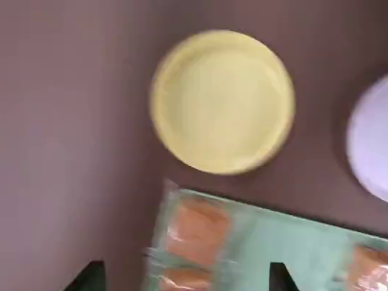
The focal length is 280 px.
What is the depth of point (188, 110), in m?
0.39
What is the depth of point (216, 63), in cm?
37.7
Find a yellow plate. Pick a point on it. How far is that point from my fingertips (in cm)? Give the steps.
Where the fingertips would meet: pixel (189, 265), depth ~ 15.6 cm
Yellow plate: pixel (221, 100), depth ~ 38.5 cm
Forward = object depth - fingertip depth = 38.5 - 15.6 = 22.9 cm
Right of the fingertips ~ 3.2 cm
Down from the fingertips ~ -15.5 cm
Total distance = sqrt(forward**2 + right**2 + down**2) = sqrt(22.9**2 + 3.2**2 + (-15.5)**2) = 27.8 cm
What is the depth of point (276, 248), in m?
0.42
